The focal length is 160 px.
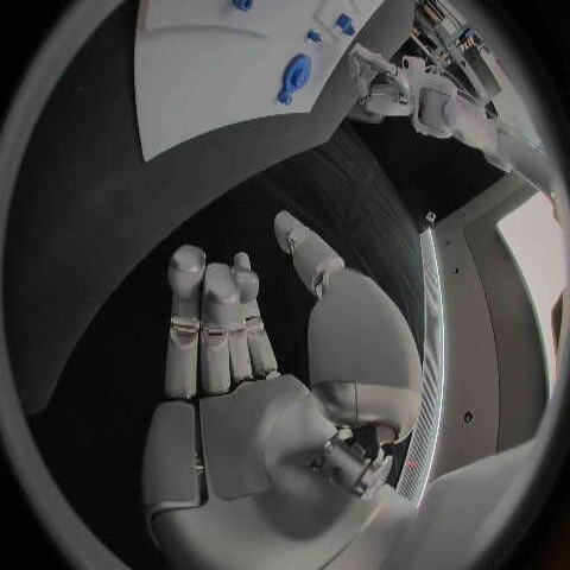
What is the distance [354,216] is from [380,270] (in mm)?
413

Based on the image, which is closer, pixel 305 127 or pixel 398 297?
pixel 305 127

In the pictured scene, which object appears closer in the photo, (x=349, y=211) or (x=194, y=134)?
(x=194, y=134)

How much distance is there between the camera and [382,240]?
1322 millimetres

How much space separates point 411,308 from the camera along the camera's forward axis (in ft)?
4.254

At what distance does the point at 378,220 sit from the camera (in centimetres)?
139.4

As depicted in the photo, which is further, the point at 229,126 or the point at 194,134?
the point at 229,126

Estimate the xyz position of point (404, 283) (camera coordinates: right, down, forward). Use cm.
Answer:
(127.1, -0.5, 133.8)

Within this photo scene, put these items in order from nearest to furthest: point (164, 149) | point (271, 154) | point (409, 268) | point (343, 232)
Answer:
point (164, 149) → point (271, 154) → point (343, 232) → point (409, 268)

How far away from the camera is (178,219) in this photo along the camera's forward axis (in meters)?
0.267

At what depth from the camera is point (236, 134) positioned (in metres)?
0.229

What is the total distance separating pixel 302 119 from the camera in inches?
13.89

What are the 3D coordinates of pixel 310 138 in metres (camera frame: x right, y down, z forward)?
(0.118, -0.451, 0.513)

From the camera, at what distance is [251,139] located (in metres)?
0.272

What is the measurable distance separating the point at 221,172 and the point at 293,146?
0.317 metres

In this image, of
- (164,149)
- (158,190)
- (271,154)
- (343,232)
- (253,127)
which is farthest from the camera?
(343,232)

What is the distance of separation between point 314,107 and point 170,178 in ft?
1.328

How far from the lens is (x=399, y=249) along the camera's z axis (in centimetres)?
148.7

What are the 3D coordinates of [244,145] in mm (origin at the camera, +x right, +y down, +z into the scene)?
(-72, -222, 270)

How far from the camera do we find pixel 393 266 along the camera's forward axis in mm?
1303

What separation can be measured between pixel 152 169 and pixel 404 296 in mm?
1787

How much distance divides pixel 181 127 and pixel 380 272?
1.383 meters

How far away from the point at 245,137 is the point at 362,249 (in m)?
1.098
